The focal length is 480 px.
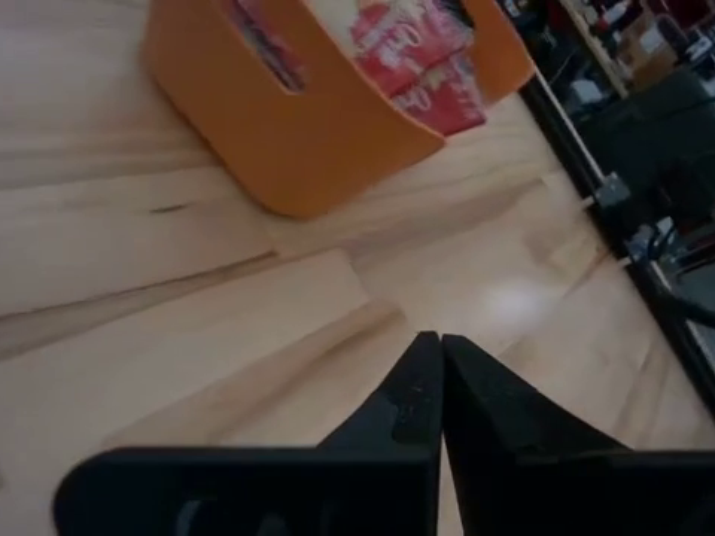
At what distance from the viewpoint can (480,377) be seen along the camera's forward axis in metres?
0.079

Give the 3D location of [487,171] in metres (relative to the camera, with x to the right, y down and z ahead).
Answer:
(0.148, -0.109, 0.536)

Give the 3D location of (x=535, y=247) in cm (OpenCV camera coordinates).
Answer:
(20.1, -2.3, 52.9)

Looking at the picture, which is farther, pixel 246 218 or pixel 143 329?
pixel 246 218

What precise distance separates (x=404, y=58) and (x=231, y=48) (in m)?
0.102

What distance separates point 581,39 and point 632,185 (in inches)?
93.60

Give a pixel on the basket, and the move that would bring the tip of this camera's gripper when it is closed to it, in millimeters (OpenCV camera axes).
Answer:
(298,110), offset (-48, -96, 129)

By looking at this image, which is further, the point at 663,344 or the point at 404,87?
the point at 663,344

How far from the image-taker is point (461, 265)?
412mm

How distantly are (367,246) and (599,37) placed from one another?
3.071 m

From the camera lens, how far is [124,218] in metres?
0.240

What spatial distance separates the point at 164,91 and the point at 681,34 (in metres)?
3.298

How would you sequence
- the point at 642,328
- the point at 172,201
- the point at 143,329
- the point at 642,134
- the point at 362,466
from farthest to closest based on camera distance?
the point at 642,134 > the point at 642,328 > the point at 172,201 > the point at 143,329 > the point at 362,466

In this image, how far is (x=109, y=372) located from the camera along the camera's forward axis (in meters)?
0.206

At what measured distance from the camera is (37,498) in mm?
174

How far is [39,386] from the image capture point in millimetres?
189

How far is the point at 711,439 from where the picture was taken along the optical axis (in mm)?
633

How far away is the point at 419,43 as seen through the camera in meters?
0.298
